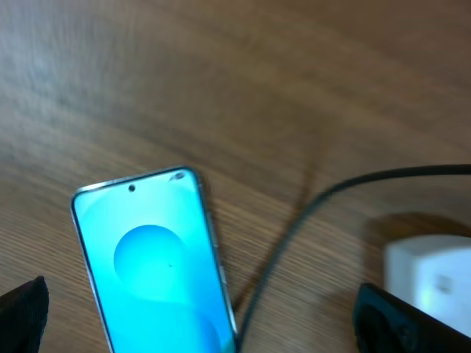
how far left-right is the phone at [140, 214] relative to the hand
left: 3.3 cm
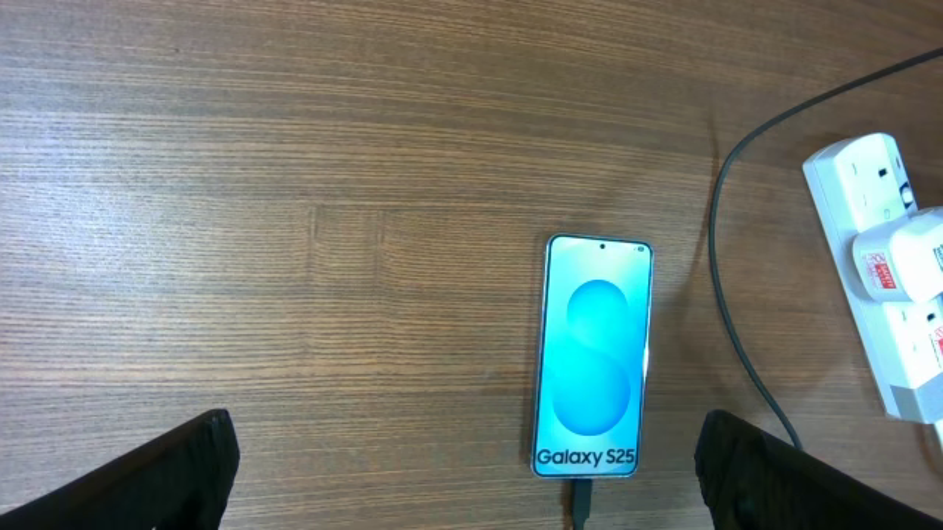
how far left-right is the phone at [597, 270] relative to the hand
right: 7.6 cm
